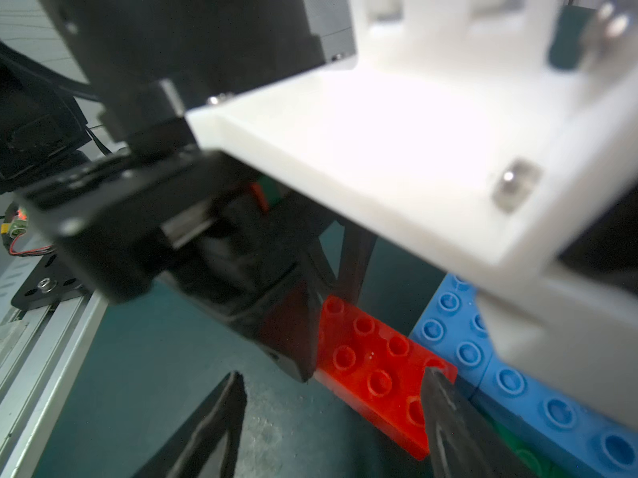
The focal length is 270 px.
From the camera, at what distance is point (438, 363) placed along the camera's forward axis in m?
0.123

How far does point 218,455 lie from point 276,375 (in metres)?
0.083

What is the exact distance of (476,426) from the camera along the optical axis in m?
0.070

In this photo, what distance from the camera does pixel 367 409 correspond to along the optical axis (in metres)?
0.119

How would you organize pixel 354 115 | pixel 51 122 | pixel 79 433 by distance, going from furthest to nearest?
pixel 51 122 > pixel 79 433 > pixel 354 115

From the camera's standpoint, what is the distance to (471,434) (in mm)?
68

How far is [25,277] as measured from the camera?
0.887 feet

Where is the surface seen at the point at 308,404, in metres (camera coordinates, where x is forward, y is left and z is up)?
(0.155, 0.006, -0.088)

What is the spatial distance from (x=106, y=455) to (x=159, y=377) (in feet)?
0.136

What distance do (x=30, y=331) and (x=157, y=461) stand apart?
10.18 inches

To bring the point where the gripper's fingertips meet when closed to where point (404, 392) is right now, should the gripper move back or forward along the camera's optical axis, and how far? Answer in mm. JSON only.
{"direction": "forward", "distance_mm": 24}

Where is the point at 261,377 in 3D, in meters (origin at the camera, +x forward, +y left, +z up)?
(0.168, 0.036, -0.081)

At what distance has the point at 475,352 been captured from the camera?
0.126 m

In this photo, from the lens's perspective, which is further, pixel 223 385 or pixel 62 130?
pixel 62 130

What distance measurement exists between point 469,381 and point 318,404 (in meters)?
0.081

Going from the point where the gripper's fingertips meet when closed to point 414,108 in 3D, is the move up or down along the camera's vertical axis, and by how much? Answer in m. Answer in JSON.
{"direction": "up", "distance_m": 0.071}

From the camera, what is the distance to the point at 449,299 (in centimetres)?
14.4

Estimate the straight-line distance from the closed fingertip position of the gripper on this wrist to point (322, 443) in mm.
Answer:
69

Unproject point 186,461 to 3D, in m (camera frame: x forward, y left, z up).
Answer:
(0.069, 0.034, -0.053)

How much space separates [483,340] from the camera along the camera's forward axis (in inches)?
5.07

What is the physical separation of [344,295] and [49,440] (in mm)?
200

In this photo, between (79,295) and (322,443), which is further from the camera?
(79,295)

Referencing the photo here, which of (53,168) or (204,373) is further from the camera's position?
(53,168)

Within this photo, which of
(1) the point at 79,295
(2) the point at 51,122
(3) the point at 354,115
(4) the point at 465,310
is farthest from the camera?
(1) the point at 79,295

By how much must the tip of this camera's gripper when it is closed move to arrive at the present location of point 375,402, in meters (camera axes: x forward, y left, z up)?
(0.023, -0.019, -0.017)

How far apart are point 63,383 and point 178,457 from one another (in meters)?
0.194

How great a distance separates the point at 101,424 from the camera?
0.547ft
